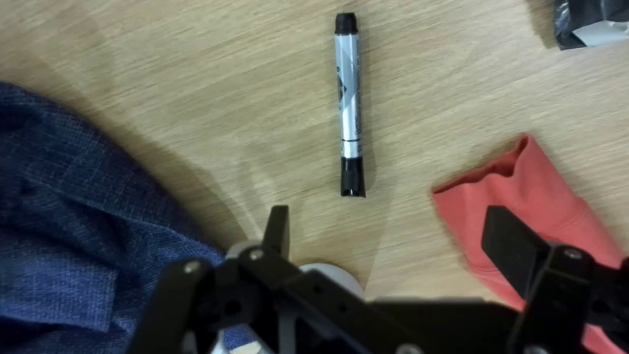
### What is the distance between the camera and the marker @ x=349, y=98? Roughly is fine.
About 25 cm.

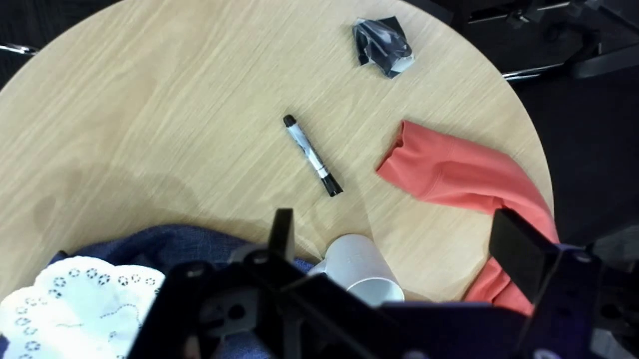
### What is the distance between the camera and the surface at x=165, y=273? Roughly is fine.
About 48 cm.

